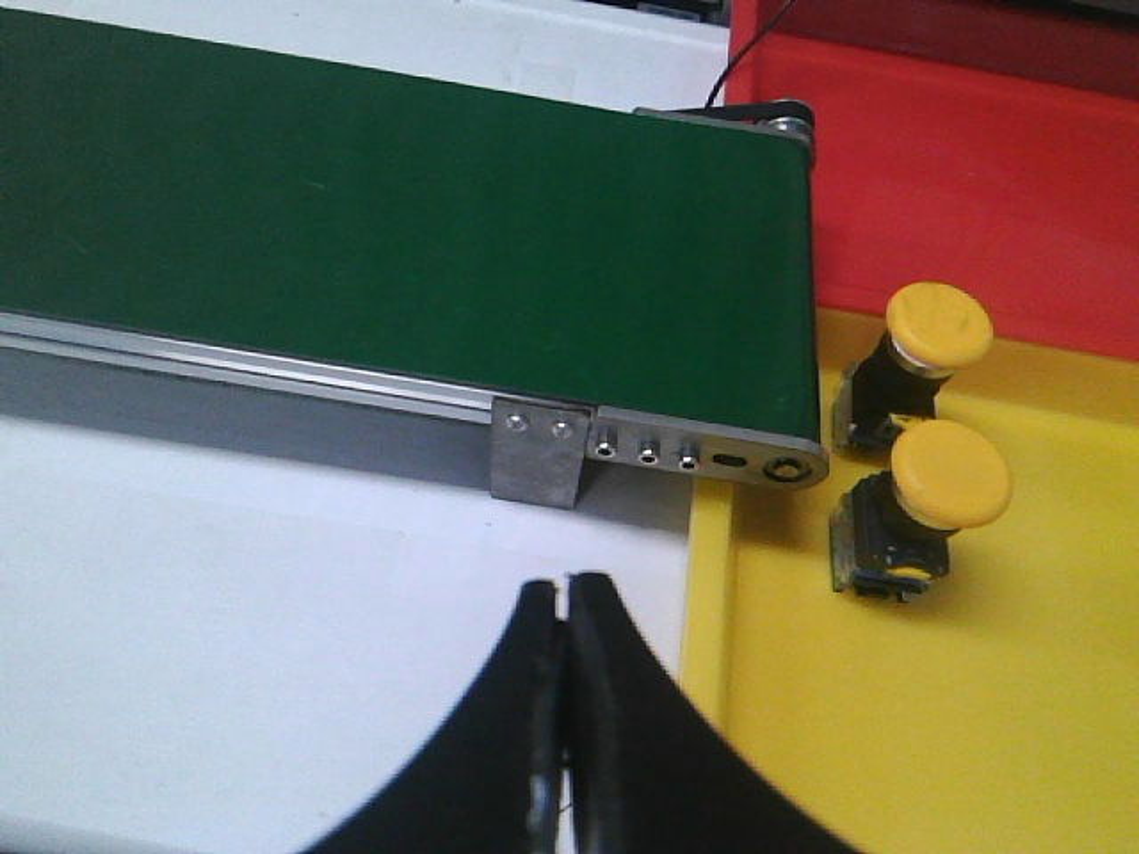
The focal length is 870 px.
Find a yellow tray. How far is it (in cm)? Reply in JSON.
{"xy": [963, 719], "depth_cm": 31.2}
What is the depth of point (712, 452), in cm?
29.1
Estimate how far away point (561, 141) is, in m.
0.353
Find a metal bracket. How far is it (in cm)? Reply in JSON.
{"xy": [536, 436], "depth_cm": 30.0}
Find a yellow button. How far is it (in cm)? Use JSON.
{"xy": [951, 475], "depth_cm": 27.6}
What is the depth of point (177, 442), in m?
0.344
